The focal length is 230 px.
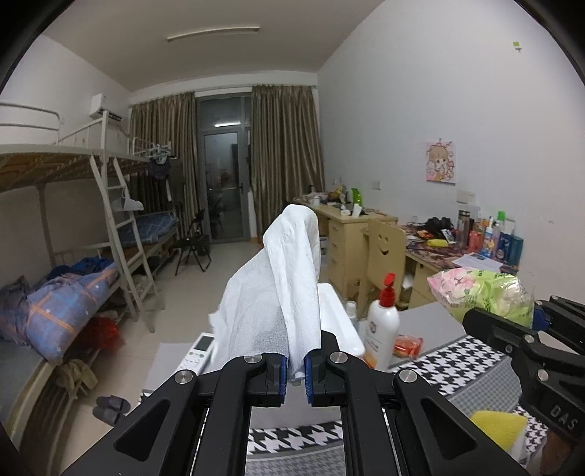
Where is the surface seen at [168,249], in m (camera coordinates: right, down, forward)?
(-1.851, -0.083, 2.949)

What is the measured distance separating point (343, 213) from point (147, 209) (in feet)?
10.46

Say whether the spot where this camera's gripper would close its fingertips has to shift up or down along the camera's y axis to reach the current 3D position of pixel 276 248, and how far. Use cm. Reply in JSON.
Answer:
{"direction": "up", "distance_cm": 3.9}

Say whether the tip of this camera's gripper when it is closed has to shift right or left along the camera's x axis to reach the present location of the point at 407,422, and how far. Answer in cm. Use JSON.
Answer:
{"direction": "right", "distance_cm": 3.5}

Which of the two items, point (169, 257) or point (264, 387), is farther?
point (169, 257)

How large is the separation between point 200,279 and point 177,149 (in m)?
2.22

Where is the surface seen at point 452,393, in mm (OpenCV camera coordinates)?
(289, 253, 277)

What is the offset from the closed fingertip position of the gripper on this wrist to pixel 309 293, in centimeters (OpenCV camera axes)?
(0.8, -1.5, -1.5)

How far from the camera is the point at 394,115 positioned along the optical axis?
1637 millimetres

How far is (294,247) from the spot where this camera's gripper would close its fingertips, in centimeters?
4.0

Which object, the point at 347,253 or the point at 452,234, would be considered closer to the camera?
the point at 452,234

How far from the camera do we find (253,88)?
9.781 ft

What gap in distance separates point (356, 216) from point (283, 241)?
1.87 meters

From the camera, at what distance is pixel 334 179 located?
3.29 m

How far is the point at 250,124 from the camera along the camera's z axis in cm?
330.6

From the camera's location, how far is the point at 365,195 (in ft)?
8.08

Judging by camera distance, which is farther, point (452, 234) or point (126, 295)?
point (126, 295)

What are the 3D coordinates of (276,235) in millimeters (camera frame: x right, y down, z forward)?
(-12, -13, 146)

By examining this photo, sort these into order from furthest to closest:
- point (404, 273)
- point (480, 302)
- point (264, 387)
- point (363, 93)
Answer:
point (363, 93) > point (404, 273) > point (480, 302) > point (264, 387)

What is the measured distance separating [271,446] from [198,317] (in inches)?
69.60

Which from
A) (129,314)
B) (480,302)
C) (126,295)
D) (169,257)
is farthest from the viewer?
(169,257)

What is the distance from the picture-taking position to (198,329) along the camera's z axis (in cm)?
163.2

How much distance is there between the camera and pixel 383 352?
341 mm

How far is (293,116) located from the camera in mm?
3299

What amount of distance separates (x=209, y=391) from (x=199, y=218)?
2.79m

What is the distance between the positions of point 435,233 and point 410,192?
62.1 centimetres

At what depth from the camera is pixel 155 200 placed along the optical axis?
3179 mm
